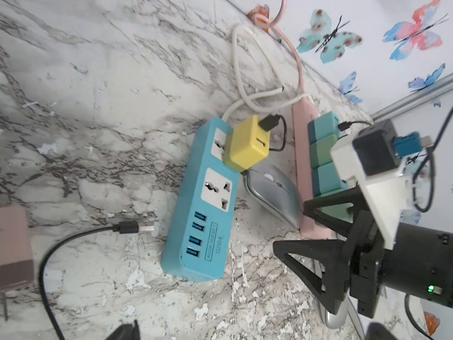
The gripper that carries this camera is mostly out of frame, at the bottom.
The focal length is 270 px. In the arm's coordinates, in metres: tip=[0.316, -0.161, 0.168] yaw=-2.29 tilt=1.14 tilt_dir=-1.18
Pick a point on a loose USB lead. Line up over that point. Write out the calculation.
Loose USB lead: at (133, 228)
Spot straight below the gripper: (96, 333)
Gap right in the picture ~ 0.006 m
Gap up in the picture ~ 0.070 m
Picture right, in the arm's axes = (cos(yaw), sin(yaw)) = (cos(-2.29), sin(-2.29)) = (-0.659, -0.752)
Picture up, in the arm's axes = (-sin(yaw), cos(yaw)) = (0.752, -0.659)
Move = gap right * picture right + gap up * picture up = 0.006 * (-0.659, -0.752) + 0.070 * (0.752, -0.659) = (0.049, -0.051) m
New position = tip + move = (0.316, -0.161) + (0.049, -0.051) = (0.365, -0.212) m
Length of the move = sqrt(0.049**2 + (-0.051)**2) = 0.071 m
Lined up to begin with (within 0.02 m)? 0.071 >= 0.02, so no
